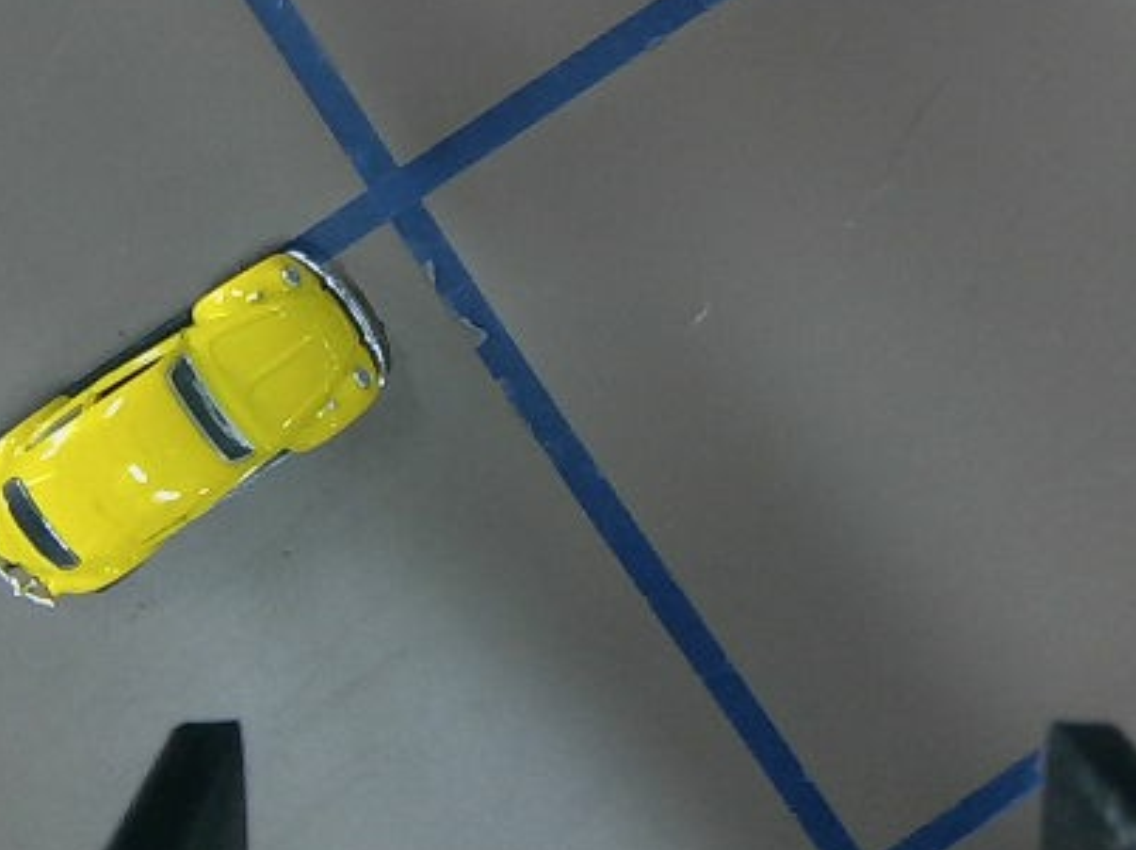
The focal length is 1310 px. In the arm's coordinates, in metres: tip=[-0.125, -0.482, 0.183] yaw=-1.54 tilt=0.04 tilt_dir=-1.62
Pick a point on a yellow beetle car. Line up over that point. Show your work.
Yellow beetle car: pixel (272, 365)
Going straight down, the gripper lands at: (550, 426)
Offset right in the image ≈ -0.068 m
Offset up in the image ≈ 0.022 m
Image right, in the arm's axes = (cos(yaw), sin(yaw)) = (cos(-1.54), sin(-1.54)) = (0.031, -1.000)
Image up, in the arm's axes = (-sin(yaw), cos(yaw)) = (1.000, 0.031)
Move = offset right × image right + offset up × image up = -0.068 × (0.031, -1.000) + 0.022 × (1.000, 0.031) = (0.020, 0.069) m
Target = tip + move = (-0.125, -0.482) + (0.020, 0.069) = (-0.105, -0.413) m
Length of the move = √(0.020² + 0.069²) = 0.072 m
Already lined up (within 0.02 m)? 0.072 ≥ 0.02, so no
